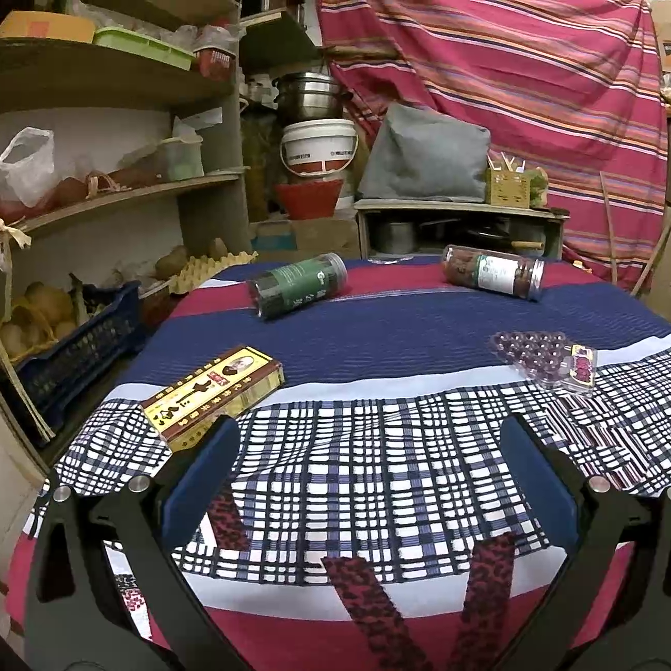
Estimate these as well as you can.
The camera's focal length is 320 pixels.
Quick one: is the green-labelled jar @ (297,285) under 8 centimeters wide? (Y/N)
Y
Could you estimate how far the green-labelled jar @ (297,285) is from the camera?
About 38.7 centimeters from the camera.
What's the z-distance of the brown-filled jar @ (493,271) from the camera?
Close to 40.5 centimeters.
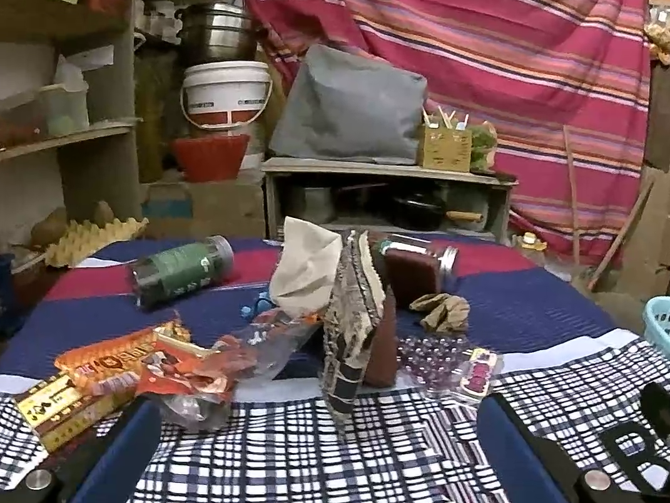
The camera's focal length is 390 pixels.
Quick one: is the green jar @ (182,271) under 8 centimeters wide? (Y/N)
Y
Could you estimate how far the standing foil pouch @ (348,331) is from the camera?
About 21.7 centimeters from the camera.
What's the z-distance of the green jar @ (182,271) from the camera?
Close to 42.7 centimeters.
